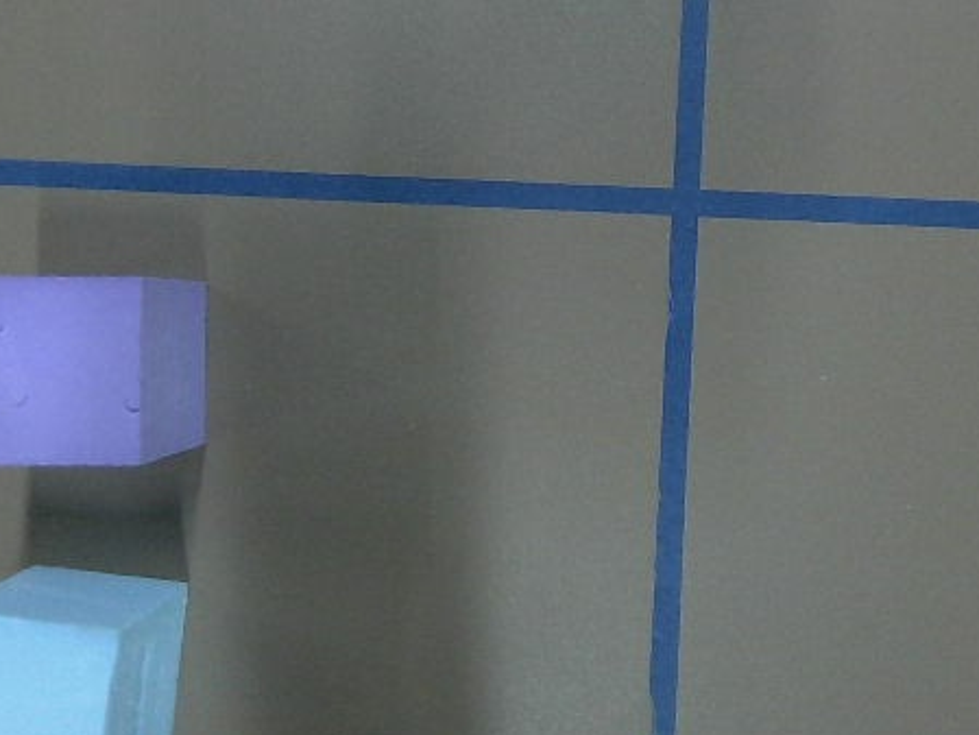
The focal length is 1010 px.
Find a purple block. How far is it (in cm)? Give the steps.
Position in the image: (79, 369)
Endpoints: (79, 278), (79, 463)
Size in pixels = 463 - 278 = 185 px
Actual size ≈ 6.0 cm
Depth = focal length × actual size / size in pixels = 1010 × 6.0 / 185 = 32.8 cm
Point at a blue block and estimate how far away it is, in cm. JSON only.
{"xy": [59, 657], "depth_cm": 31.9}
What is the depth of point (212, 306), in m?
0.388
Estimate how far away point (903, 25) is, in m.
0.385
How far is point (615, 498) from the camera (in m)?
0.382
